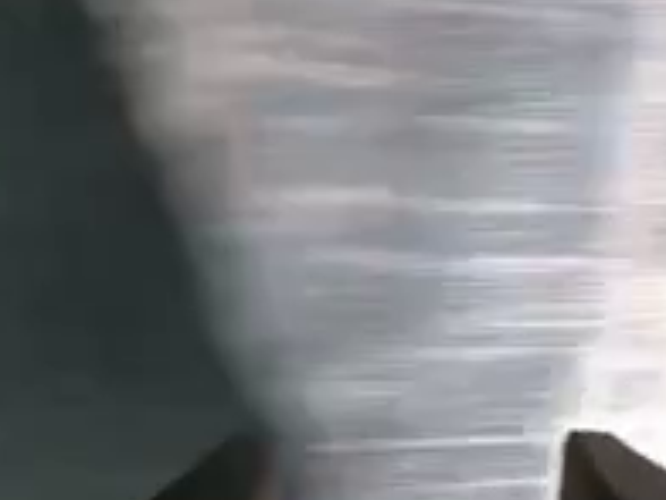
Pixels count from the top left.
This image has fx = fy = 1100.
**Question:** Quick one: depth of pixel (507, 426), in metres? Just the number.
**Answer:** 0.185

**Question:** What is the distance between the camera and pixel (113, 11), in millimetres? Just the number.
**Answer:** 162

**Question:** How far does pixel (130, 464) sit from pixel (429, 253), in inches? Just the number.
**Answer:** 2.3

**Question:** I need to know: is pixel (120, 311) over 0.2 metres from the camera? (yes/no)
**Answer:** no

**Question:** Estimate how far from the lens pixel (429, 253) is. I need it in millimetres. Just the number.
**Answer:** 179

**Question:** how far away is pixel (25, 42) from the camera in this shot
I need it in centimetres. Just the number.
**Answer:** 16.3

